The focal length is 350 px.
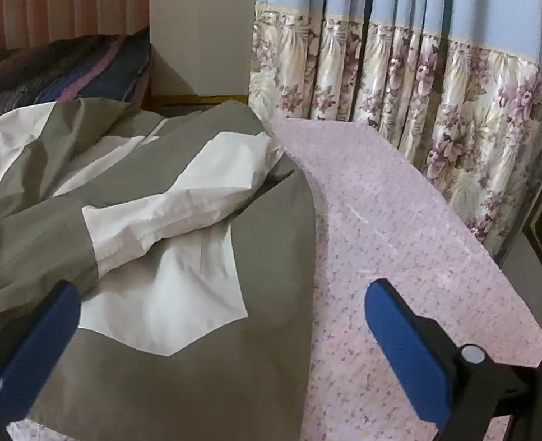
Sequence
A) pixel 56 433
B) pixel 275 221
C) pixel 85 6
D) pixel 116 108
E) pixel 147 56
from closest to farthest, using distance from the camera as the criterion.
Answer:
pixel 56 433 < pixel 275 221 < pixel 116 108 < pixel 147 56 < pixel 85 6

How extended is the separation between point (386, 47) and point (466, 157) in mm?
388

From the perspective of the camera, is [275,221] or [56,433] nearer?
[56,433]

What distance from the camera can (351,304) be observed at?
319 millimetres

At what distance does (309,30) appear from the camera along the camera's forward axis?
60.1 centimetres

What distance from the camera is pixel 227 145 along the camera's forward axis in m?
0.431

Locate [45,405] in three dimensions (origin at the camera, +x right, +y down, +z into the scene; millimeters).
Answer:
(-143, 131, 169)

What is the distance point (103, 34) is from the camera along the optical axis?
258.8 centimetres

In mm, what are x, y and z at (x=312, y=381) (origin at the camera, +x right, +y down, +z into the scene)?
(36, 129, 253)

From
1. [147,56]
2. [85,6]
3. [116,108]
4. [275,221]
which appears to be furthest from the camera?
[85,6]

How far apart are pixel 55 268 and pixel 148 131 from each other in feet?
1.295

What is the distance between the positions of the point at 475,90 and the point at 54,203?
0.907m

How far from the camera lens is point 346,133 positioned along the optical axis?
2.155 feet

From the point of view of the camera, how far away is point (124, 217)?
0.298m

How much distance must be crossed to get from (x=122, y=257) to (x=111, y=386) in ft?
0.368

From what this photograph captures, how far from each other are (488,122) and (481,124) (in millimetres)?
23

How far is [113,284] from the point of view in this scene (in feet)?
0.871

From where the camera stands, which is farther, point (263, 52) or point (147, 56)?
point (147, 56)

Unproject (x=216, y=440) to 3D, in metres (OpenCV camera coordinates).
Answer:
(-0.028, 0.136, 0.177)

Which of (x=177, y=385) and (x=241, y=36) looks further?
(x=241, y=36)

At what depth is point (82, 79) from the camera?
1.433 meters

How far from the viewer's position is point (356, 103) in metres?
0.730

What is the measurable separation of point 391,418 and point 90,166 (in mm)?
461
